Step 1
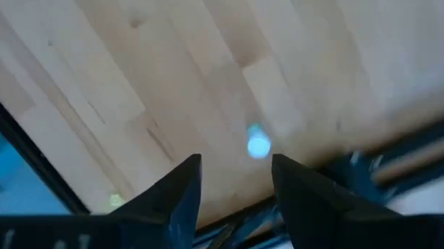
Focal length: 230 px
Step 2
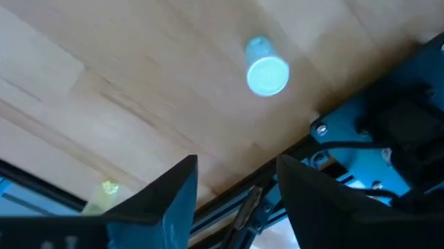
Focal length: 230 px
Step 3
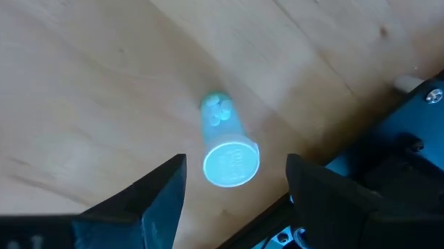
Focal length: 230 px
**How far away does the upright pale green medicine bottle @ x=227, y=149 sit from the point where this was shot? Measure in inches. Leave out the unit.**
4.3

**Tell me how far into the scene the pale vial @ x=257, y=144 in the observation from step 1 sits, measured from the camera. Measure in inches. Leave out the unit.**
11.2

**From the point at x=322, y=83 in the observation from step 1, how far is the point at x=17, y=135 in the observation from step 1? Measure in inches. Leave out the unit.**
18.7

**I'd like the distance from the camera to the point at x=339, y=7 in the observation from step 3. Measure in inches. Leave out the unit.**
5.6

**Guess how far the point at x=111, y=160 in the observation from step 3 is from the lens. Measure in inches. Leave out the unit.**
7.0

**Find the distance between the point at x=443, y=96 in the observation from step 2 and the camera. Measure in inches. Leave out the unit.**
7.2

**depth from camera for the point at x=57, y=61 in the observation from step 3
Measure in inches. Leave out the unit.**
5.4

